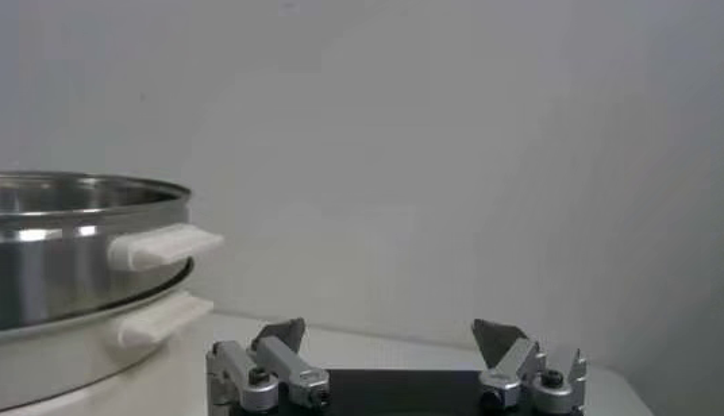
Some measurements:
> What's the camera depth reading for pixel (513, 97) (centimetres)? Number only.
56.5
> how far away is pixel (227, 7) from the camera in this shot
I need it in centimetres. Number only.
63.6
> Give me the depth of pixel (50, 408). I need it in centimetres. Number only.
29.2
